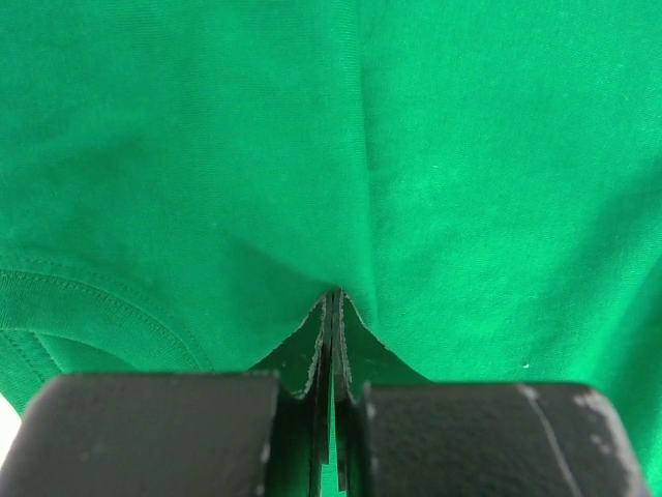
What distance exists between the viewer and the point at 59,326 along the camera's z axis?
0.13 m

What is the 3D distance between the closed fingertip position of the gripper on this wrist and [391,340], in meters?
0.03

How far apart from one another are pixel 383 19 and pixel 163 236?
0.09 m

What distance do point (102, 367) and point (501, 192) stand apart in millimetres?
151

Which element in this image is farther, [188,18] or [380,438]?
[188,18]

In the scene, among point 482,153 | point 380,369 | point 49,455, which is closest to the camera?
point 49,455

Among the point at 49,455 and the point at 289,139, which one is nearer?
the point at 49,455

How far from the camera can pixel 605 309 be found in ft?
0.50

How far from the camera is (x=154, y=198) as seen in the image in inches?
5.02

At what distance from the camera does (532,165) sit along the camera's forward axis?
0.14 m

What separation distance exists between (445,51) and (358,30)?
0.03 meters

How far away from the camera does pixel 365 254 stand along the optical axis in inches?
5.48

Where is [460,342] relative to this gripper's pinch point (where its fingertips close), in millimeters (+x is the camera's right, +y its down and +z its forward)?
(49, 17, 7)

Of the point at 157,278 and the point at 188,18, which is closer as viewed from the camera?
the point at 188,18

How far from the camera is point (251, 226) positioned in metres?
0.13

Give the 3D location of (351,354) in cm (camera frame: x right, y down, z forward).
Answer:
(0.3, 2.2, 8.7)

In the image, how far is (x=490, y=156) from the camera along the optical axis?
133 mm

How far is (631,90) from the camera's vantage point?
127mm

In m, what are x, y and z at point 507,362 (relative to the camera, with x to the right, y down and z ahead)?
(0.067, 0.044, 0.158)

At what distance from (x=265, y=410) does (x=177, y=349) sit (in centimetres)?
12.3

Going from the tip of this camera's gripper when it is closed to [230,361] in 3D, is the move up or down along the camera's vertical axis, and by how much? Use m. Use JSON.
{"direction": "down", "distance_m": 0.022}

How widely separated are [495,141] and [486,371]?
3.47 inches

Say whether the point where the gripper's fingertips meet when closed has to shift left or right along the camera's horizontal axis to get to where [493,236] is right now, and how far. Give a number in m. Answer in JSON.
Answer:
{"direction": "right", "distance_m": 0.057}

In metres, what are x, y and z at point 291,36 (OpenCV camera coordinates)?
(-0.013, -0.061, 0.115)

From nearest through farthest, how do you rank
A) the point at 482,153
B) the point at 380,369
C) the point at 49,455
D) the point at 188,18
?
the point at 49,455 < the point at 380,369 < the point at 188,18 < the point at 482,153

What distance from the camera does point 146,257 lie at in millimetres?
133

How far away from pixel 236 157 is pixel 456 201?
73mm
